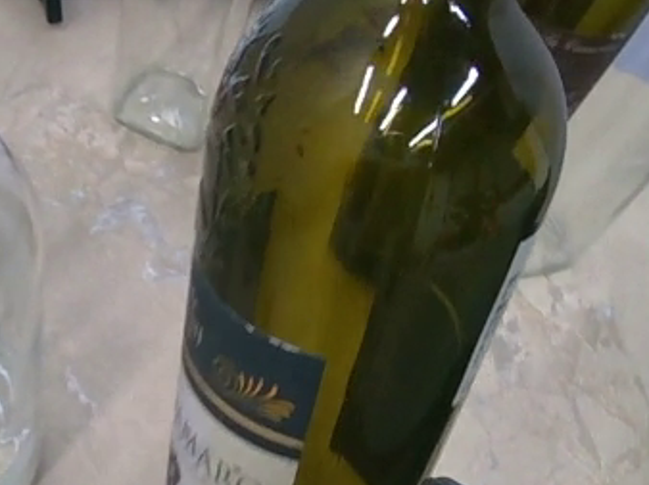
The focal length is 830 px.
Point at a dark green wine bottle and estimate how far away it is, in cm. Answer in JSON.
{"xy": [388, 121], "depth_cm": 14.1}
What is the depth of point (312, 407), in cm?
17.6
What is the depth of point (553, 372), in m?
0.41
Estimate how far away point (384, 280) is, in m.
0.15
